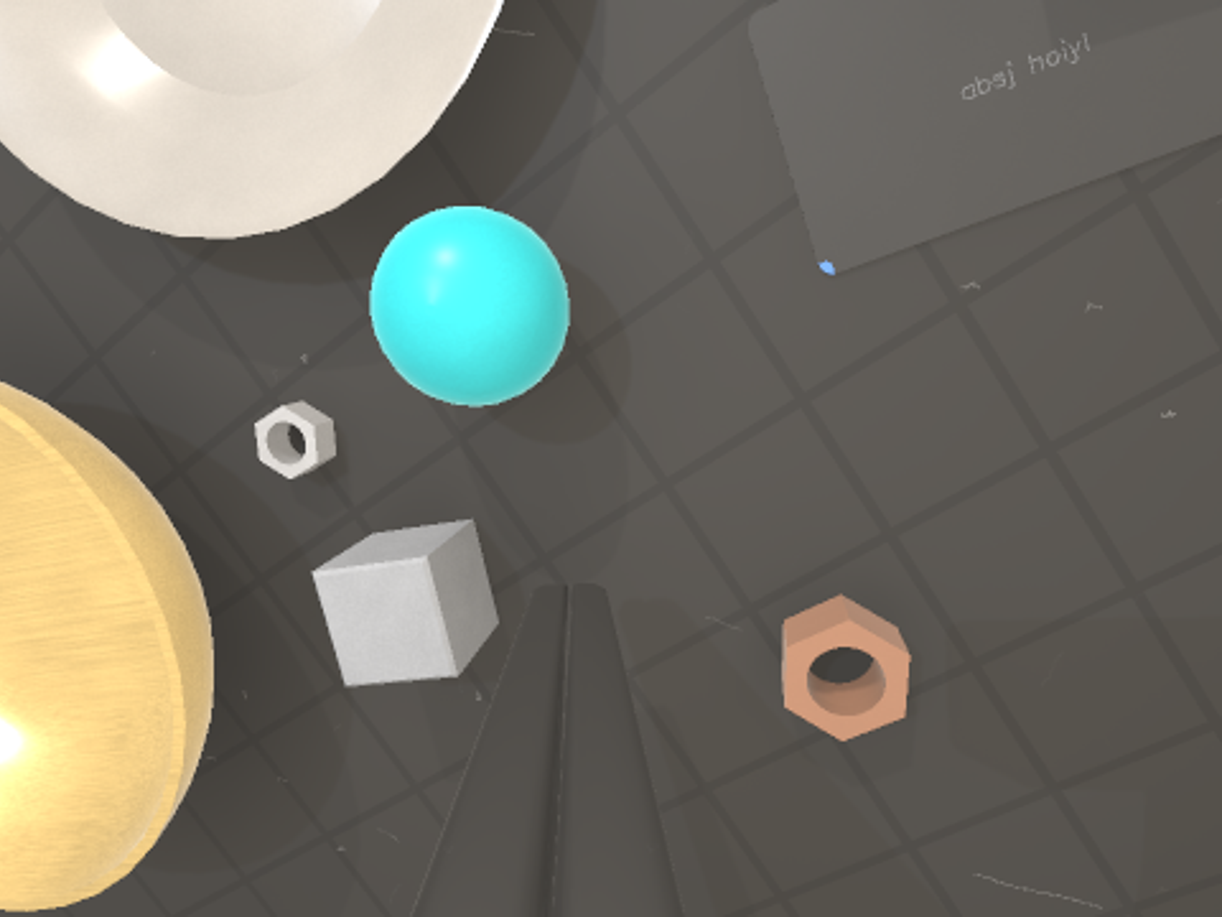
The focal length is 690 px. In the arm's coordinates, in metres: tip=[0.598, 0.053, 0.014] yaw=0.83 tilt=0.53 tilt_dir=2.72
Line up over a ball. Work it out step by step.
Ball: at (469, 306)
Spot straight below the gripper: (597, 544)
Error right in the image ~ -0.014 m
Error up in the image ~ 0.058 m
Image right, in the arm's axes = (cos(yaw), sin(yaw)) = (cos(0.83), sin(0.83)) = (0.675, 0.738)
Image up, in the arm's axes = (-sin(yaw), cos(yaw)) = (-0.738, 0.675)
Move = error right * image right + error up * image up = -0.014 * (0.675, 0.738) + 0.058 * (-0.738, 0.675) = (-0.052, 0.029) m
Target = tip + move = (0.598, 0.053) + (-0.052, 0.029) = (0.546, 0.082) m
Length of the move = sqrt((-0.052)**2 + 0.029**2) = 0.060 m
Lined up before the move (within 0.02 m)? 0.060 >= 0.02, so no
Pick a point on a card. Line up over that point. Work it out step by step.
Card: at (994, 103)
Spot straight below the gripper: (597, 544)
Error right in the image ~ 0.081 m
Error up in the image ~ 0.095 m
Image right, in the arm's axes = (cos(yaw), sin(yaw)) = (cos(0.83), sin(0.83)) = (0.675, 0.738)
Image up, in the arm's axes = (-sin(yaw), cos(yaw)) = (-0.738, 0.675)
Move = error right * image right + error up * image up = 0.081 * (0.675, 0.738) + 0.095 * (-0.738, 0.675) = (-0.015, 0.124) m
Target = tip + move = (0.598, 0.053) + (-0.015, 0.124) = (0.583, 0.177) m
Length of the move = sqrt((-0.015)**2 + 0.124**2) = 0.125 m
Lined up before the move (within 0.02 m)? 0.125 >= 0.02, so no
